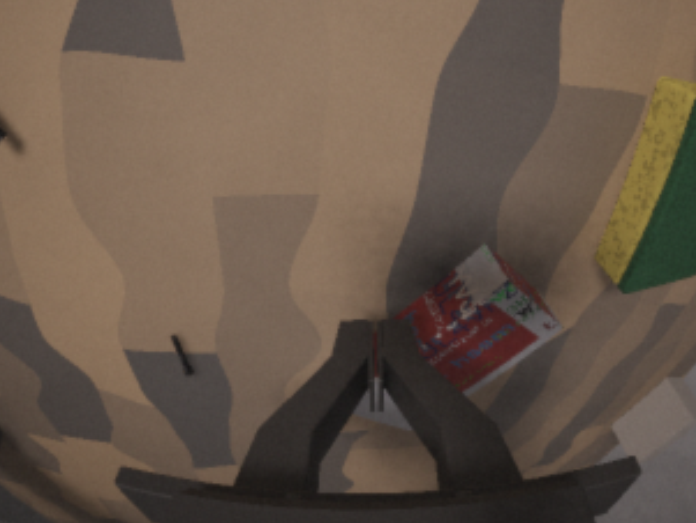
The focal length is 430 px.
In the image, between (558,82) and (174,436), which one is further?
(174,436)

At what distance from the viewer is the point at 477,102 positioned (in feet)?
0.40

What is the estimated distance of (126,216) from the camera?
0.13m

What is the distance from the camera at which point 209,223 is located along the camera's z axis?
0.14 m

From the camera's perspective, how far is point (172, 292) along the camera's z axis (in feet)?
0.51

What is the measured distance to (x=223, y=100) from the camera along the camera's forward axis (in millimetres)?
111

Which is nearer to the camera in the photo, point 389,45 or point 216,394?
point 389,45

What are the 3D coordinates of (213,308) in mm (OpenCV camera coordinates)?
(-53, 19, 163)

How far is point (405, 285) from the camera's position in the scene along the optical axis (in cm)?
16.9

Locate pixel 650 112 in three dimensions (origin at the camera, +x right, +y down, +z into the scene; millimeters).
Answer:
(117, -54, 128)

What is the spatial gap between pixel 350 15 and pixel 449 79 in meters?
0.04

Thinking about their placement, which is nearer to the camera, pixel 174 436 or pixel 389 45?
pixel 389 45

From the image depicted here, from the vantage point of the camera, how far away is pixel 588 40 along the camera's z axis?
0.11m

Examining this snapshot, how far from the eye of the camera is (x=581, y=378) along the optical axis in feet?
0.87

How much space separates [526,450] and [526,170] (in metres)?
0.30

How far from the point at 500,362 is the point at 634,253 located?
7.5 centimetres

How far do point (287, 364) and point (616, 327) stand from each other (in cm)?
19.6
